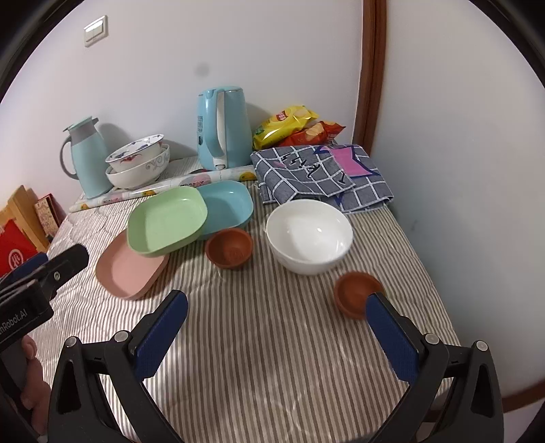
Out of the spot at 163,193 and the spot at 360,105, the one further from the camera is the spot at 360,105.
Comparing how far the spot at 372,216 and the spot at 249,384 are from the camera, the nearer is the spot at 249,384.
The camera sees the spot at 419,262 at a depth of 12.4 inches.
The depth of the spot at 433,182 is 14.8 inches.
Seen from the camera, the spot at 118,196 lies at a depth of 16.6 inches.
